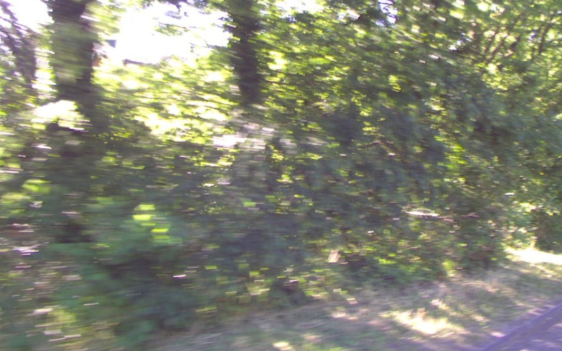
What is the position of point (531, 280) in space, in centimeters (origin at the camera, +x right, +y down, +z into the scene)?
(410, 166, 879)

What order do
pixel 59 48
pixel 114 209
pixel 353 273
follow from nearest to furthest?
1. pixel 59 48
2. pixel 114 209
3. pixel 353 273

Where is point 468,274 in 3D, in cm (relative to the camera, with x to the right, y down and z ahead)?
(306, 157, 868)

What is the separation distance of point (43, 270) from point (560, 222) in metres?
13.4

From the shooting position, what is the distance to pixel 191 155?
5.69 meters

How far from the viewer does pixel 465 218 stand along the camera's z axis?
881 centimetres

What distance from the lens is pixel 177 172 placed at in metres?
5.25

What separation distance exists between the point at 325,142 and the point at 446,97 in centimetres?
342

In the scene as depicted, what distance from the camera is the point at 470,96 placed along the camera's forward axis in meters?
7.49

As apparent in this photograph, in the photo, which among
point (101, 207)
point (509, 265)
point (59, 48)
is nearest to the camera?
point (59, 48)

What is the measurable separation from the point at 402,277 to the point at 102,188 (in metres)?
4.06

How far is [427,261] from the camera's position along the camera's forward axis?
307 inches

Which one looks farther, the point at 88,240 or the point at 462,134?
the point at 462,134

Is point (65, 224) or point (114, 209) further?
point (65, 224)

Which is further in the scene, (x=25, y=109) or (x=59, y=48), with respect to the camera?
(x=25, y=109)

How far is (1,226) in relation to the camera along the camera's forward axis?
4.00 metres

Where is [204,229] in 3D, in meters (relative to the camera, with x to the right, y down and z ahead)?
(-0.70, 0.47, 4.69)

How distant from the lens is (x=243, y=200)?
448 centimetres

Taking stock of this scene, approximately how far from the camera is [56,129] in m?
5.48

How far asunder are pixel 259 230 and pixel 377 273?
117 inches

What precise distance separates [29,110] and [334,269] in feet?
13.2

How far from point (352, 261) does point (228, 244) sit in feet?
10.4

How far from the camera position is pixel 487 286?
7730mm
